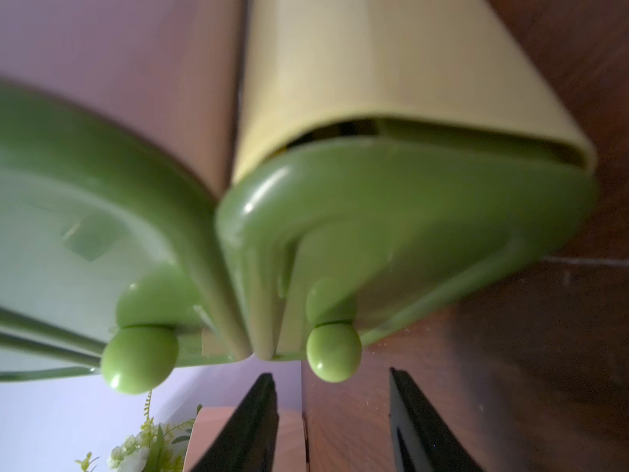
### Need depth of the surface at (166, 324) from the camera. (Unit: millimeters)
101 millimeters

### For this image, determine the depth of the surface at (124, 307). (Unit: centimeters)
8.4 centimeters

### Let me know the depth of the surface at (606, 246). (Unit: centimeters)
5.7 centimeters

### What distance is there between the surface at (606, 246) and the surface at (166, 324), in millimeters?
132 millimeters

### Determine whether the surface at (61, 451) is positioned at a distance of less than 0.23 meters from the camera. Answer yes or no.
no

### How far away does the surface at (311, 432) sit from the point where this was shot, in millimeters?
416 millimeters

